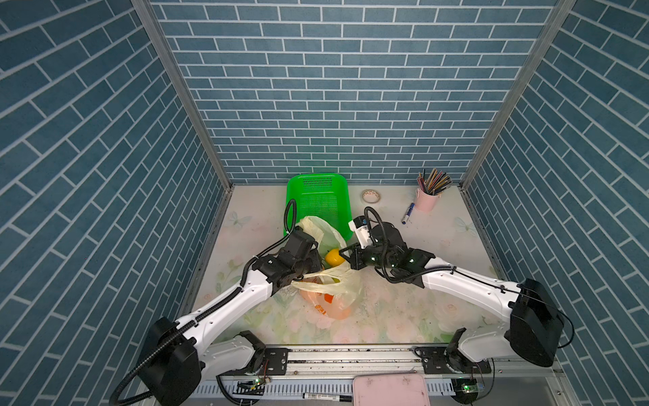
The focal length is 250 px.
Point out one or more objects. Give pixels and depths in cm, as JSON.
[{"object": "coloured pencils bunch", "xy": [436, 181], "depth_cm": 106.3}, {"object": "pink pencil cup", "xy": [425, 203], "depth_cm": 109.9}, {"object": "tape roll", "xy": [371, 197], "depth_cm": 118.5}, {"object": "pink box", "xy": [364, 386], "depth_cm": 69.2}]
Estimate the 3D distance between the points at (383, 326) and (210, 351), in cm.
52.5
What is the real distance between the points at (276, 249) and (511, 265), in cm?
89.2
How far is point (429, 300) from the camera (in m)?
0.879
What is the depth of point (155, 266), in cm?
77.2
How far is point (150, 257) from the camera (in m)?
0.749
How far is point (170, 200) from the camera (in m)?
0.839
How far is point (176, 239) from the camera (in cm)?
88.4
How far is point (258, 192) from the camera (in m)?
1.218
